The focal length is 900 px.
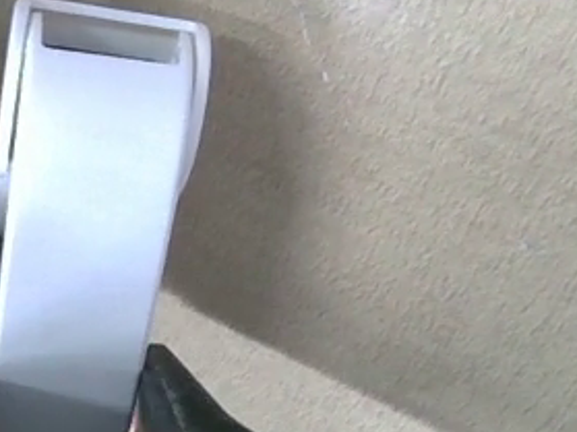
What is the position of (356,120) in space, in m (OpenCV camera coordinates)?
(0.009, -0.014, 0.136)

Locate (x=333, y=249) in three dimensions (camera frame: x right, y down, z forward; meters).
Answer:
(0.006, 0.005, 0.147)

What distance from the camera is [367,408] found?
6.20 inches

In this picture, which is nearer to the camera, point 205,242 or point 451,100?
point 451,100

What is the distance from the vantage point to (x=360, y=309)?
0.15 m

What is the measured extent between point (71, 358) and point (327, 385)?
2.02 inches

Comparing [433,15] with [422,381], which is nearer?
[433,15]

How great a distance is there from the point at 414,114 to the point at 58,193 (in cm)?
5.1

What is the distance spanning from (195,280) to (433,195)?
46mm

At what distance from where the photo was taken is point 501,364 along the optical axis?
144 millimetres

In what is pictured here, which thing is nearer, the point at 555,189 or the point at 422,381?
the point at 555,189

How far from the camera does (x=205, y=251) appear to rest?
0.514 ft

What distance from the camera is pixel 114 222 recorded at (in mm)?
117

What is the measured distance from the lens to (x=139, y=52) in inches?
4.84

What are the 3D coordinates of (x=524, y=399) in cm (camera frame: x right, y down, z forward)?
(3.4, 2.8, 14.5)

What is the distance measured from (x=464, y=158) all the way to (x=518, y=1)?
0.02m

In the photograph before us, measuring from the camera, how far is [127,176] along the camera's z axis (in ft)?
0.38

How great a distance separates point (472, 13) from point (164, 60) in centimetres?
4.0

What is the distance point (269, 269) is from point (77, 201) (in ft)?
0.15

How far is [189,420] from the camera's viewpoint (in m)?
0.10

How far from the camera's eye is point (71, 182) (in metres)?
0.11
